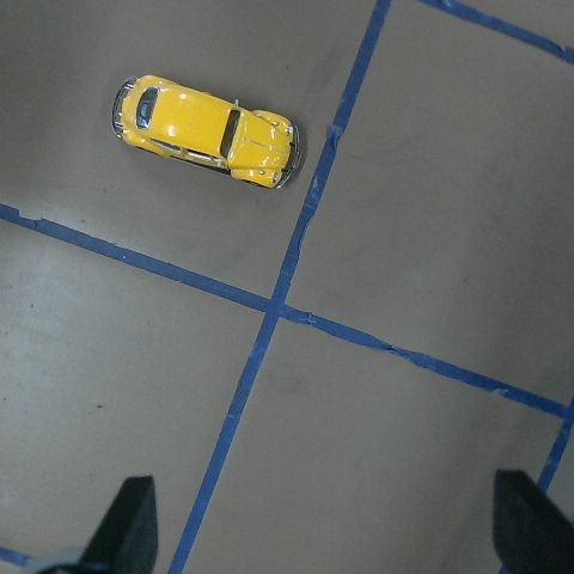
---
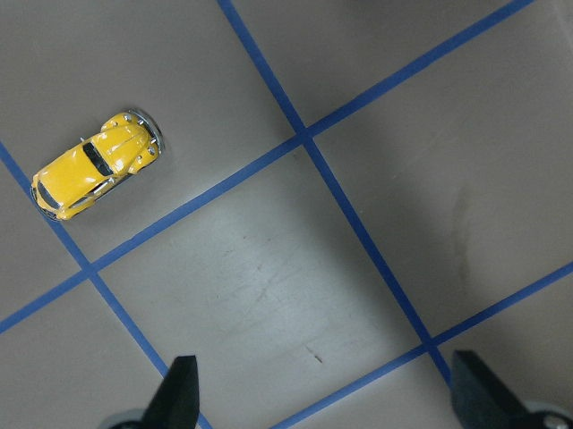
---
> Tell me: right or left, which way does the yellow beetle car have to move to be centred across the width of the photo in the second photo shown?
right
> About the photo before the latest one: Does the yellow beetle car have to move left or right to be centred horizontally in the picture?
right
